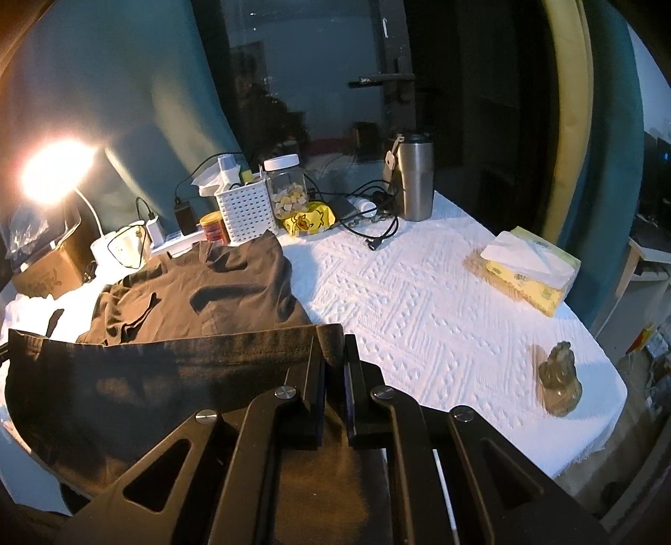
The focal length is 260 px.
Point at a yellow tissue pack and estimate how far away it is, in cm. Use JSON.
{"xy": [310, 222], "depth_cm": 45.5}
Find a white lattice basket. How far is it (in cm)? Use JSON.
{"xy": [245, 208], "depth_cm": 44.9}
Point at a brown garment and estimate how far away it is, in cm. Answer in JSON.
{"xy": [213, 290], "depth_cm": 34.3}
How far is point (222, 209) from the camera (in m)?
0.44
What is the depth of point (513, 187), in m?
0.74
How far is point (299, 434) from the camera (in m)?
0.06
